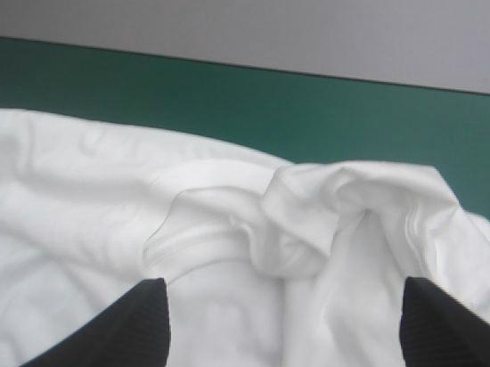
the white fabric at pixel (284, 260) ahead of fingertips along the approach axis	156 mm.
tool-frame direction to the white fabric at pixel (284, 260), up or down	Down.
